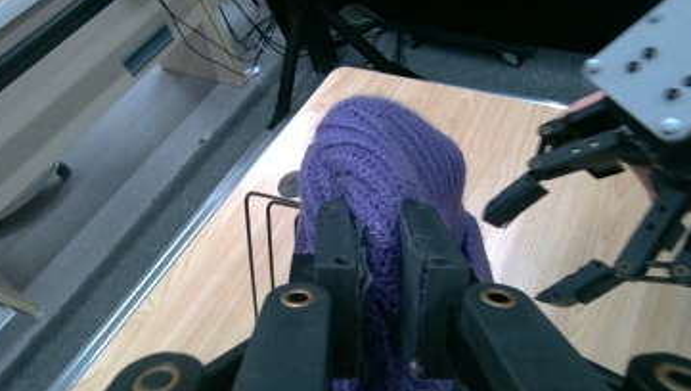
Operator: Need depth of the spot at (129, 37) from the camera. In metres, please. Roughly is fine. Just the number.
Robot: 1.3
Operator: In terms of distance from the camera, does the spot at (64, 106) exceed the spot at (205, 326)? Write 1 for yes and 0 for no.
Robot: 1
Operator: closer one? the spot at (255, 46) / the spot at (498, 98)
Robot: spot at (498, 98)
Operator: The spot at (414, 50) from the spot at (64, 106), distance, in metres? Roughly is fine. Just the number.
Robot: 1.3
